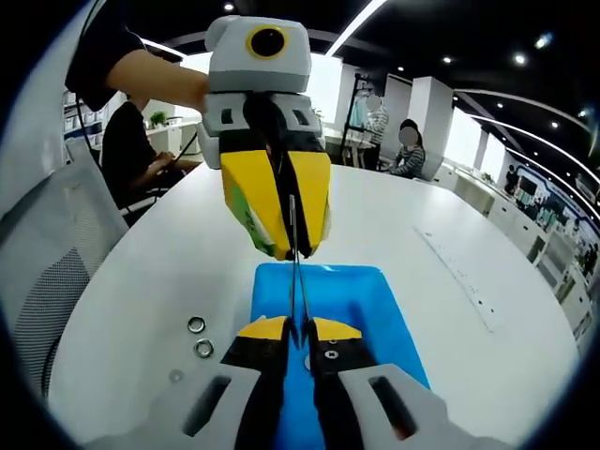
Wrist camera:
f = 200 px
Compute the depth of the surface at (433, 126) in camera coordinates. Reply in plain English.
Relative to the camera, the surface at (433, 126) sits at a depth of 303.6 cm.
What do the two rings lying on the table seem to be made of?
They look like they are made of shiny metal.
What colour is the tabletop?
The tabletop is white.
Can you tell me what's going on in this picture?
A gripper reaches over a blue tray on a white table, facing another white, black and yellow device, with people sitting and standing in an office behind.
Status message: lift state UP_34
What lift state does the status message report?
The reported lift state is UP_34.
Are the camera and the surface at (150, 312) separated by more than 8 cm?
yes
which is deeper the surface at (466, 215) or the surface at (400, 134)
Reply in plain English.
Of the surface at (466, 215) and the surface at (400, 134), the camera is farther from the surface at (400, 134).
